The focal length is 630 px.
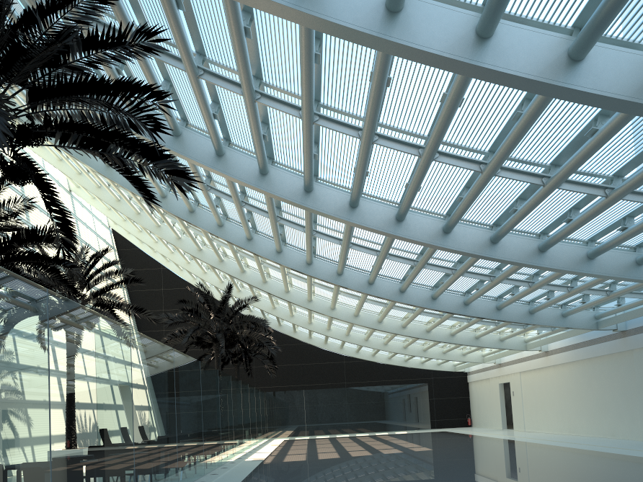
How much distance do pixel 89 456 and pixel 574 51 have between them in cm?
664

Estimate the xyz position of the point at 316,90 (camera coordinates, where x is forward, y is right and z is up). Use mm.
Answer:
(9857, -74, 2174)

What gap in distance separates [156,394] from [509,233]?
7.51m

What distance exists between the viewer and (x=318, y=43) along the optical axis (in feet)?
28.2

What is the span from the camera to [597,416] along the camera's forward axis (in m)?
20.1

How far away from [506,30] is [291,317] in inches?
965

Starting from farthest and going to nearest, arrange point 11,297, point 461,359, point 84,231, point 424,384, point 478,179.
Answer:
point 424,384, point 84,231, point 461,359, point 478,179, point 11,297

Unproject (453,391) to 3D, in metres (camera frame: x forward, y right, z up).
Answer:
(36.11, 7.79, -8.76)

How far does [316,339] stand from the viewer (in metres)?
36.3

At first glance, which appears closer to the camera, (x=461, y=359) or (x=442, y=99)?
(x=442, y=99)

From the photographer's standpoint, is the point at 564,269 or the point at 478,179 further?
the point at 564,269

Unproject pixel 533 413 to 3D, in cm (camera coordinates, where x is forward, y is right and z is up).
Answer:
(2578, 896, -718)

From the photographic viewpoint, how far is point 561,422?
2296 cm

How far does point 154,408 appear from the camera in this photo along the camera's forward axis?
979cm

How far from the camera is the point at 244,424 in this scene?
22.7 m

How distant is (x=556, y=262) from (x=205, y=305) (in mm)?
16484

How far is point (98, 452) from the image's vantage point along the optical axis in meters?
7.01

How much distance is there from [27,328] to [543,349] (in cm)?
2199

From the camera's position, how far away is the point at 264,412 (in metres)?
32.6

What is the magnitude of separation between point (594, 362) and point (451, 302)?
5898 mm

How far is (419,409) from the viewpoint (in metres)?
34.5

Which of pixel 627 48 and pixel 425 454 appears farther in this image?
pixel 425 454

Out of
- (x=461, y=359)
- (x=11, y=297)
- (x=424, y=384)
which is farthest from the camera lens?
(x=424, y=384)
